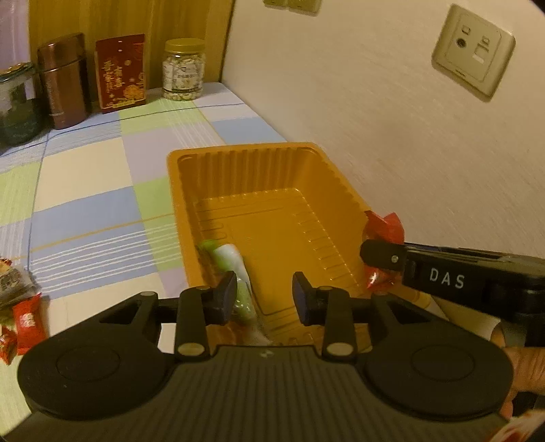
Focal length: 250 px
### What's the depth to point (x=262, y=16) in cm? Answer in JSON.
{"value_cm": 42.8}

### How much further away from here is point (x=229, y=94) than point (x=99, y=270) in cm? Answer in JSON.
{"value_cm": 36.1}

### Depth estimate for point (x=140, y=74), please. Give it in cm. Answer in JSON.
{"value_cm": 43.8}

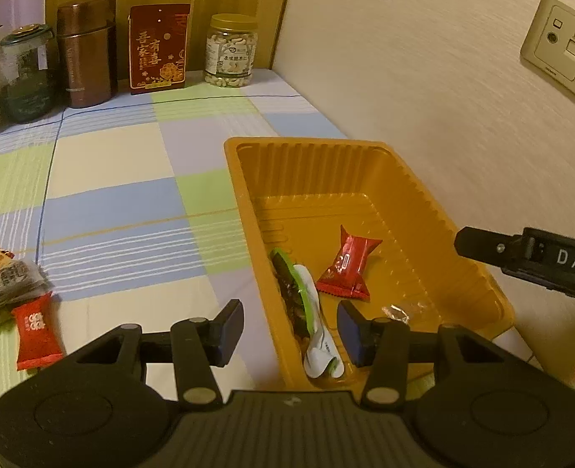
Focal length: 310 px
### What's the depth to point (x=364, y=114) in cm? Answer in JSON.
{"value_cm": 47.2}

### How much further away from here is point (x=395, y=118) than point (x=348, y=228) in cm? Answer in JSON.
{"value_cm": 5.9}

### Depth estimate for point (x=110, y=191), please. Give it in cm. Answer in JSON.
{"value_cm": 32.7}

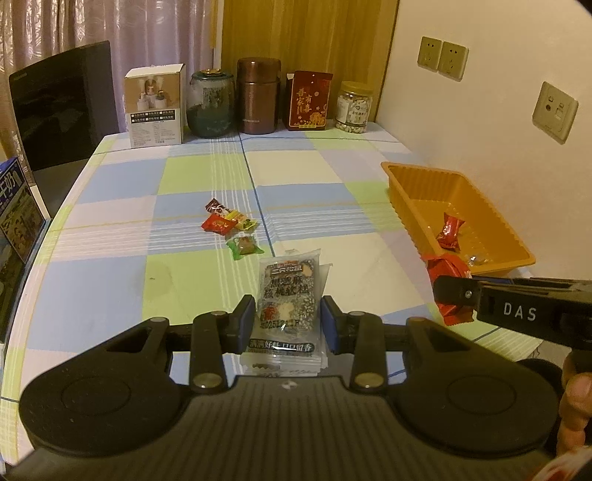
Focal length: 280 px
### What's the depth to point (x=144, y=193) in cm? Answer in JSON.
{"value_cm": 45.9}

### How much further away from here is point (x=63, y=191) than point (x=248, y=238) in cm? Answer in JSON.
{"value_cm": 36.6}

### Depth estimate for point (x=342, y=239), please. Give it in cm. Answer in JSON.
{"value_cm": 41.9}

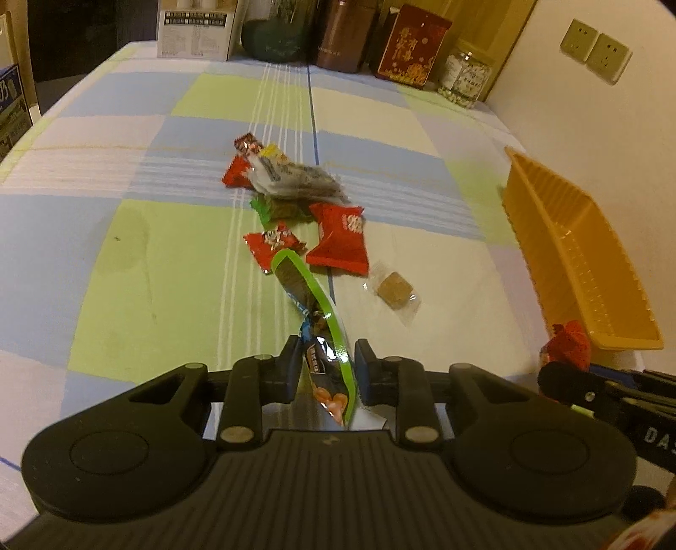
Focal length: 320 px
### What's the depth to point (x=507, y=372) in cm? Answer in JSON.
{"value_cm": 22.0}

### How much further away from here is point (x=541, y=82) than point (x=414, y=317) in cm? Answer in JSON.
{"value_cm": 25.4}

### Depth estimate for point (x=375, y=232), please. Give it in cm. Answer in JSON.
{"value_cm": 27.7}

